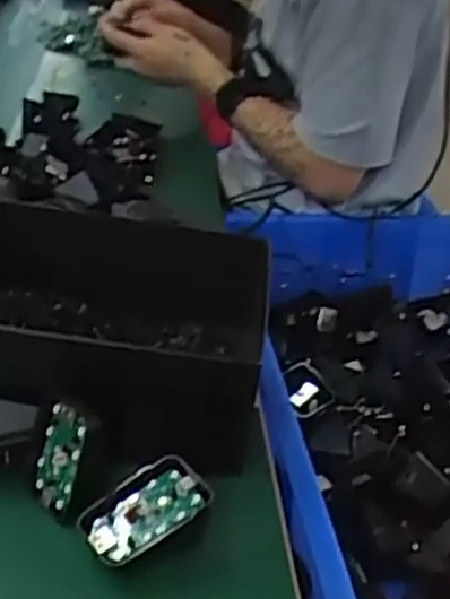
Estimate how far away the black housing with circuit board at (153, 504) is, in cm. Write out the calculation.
Edge pixels: (89, 546), (197, 473)
Actual span ≈ 7.4 cm
Apparent span = sqrt((197 - 89)^2 + (546 - 473)^2) = 130 px
Focal length ≈ 830 px
Distance from the camera = focal length * actual span / apparent span = 830 * 7.4 / 130 = 47.2 cm
